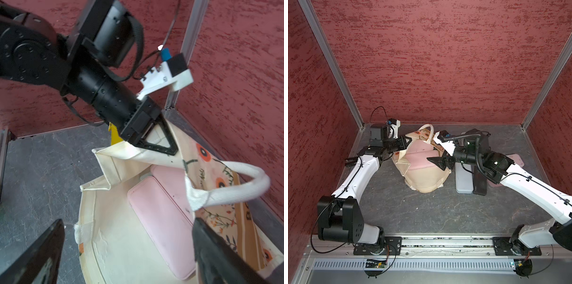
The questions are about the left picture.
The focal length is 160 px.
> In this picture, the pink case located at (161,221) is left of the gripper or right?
Right.
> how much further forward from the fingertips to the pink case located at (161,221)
8 in.
